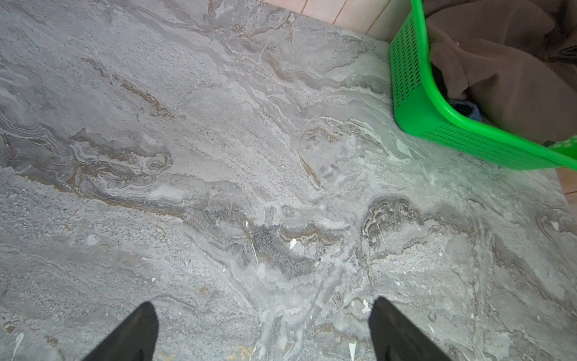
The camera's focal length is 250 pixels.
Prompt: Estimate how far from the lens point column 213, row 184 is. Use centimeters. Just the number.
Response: 29.0

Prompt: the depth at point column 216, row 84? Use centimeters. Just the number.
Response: 32.8

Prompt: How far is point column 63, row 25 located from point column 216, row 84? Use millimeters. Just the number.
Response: 193

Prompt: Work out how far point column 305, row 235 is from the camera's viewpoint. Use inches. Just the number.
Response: 12.6

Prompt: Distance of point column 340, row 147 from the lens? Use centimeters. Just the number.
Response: 38.1

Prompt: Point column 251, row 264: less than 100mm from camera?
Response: No.

